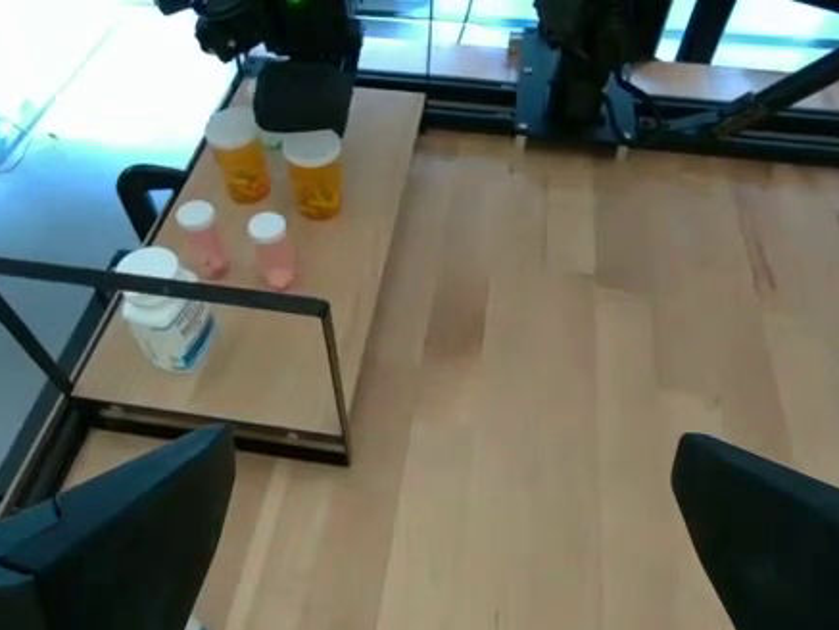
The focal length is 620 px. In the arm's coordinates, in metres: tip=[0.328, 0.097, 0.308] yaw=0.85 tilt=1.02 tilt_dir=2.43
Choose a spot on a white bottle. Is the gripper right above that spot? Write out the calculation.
White bottle: at (169, 319)
Going straight down, the gripper lands: below the image
Error right in the image ≈ -0.161 m
Error up in the image ≈ 0.212 m
Image right, in the arm's axes = (cos(yaw), sin(yaw)) = (cos(0.85), sin(0.85)) = (0.660, 0.751)
Image up, in the arm's axes = (-sin(yaw), cos(yaw)) = (-0.751, 0.660)
Move = error right × image right + error up × image up = -0.161 × (0.660, 0.751) + 0.212 × (-0.751, 0.660) = (-0.265, 0.019) m
Target = tip + move = (0.328, 0.097) + (-0.265, 0.019) = (0.063, 0.116) m
Length of the move = √((-0.265)² + 0.019²) = 0.266 m
Lined up (within 0.02 m)? 0.266 ≥ 0.02, so no
